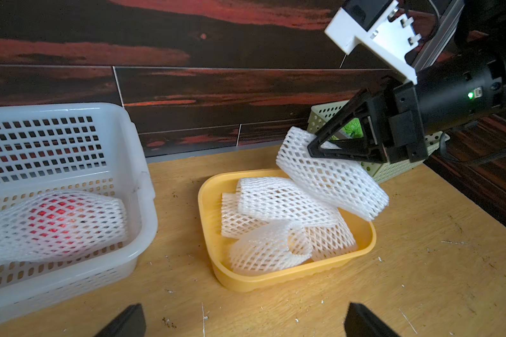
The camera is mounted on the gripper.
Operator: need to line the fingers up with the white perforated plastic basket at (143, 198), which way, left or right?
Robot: Hmm, left.
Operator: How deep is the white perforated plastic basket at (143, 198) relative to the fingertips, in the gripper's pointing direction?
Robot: 140 mm forward.
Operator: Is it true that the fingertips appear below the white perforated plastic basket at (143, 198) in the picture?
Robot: Yes.
